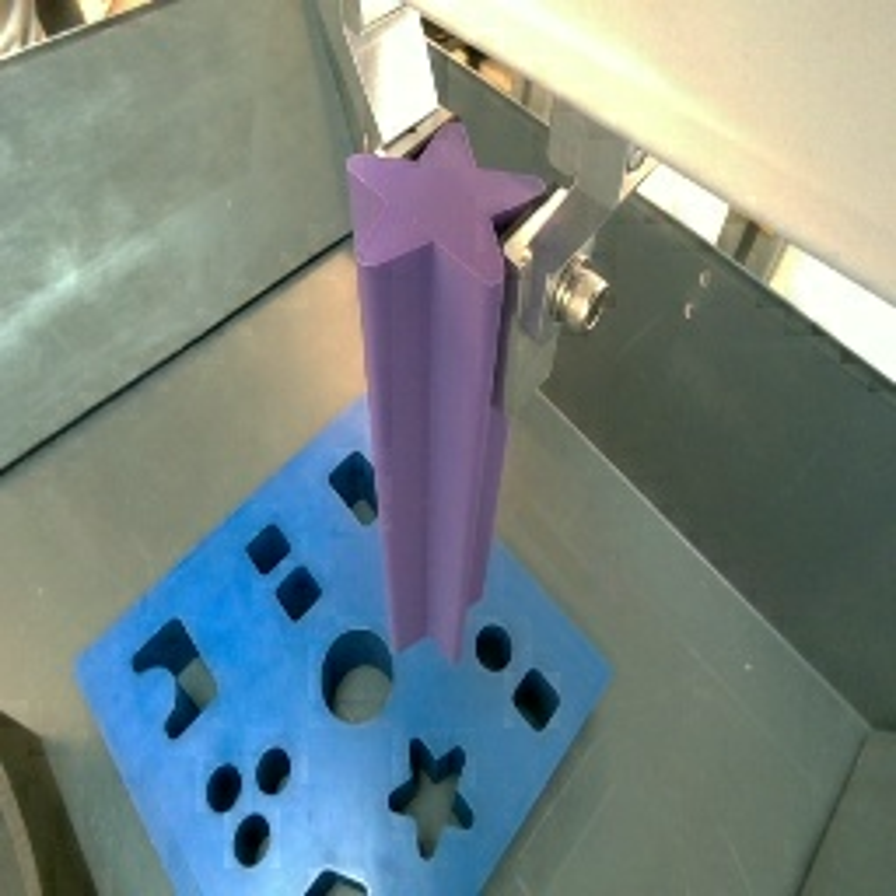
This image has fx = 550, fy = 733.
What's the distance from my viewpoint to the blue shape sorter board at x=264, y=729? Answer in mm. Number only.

302

